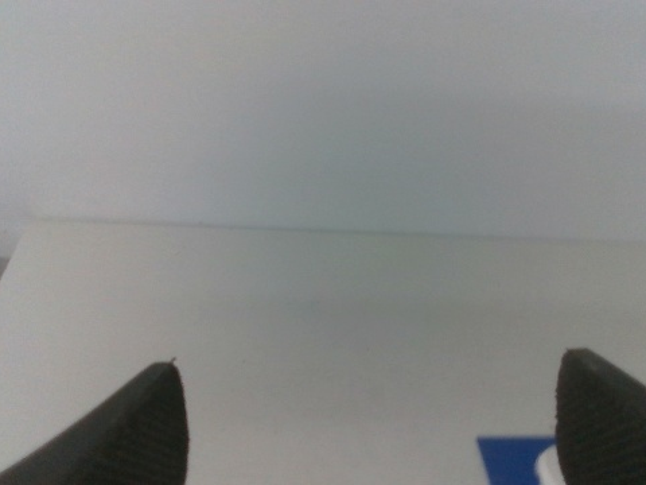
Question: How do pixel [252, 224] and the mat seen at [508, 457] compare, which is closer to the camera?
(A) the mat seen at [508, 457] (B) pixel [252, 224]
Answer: A

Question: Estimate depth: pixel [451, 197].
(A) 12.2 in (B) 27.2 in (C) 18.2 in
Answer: B

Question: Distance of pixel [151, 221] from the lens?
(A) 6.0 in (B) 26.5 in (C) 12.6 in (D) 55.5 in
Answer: B

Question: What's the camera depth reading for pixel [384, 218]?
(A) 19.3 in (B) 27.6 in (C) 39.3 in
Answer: B

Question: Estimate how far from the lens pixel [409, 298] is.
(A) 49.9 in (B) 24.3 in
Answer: B

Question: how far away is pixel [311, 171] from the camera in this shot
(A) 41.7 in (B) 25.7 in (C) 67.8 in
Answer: B

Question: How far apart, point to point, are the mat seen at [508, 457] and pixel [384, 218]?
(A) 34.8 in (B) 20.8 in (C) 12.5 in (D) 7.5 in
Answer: C

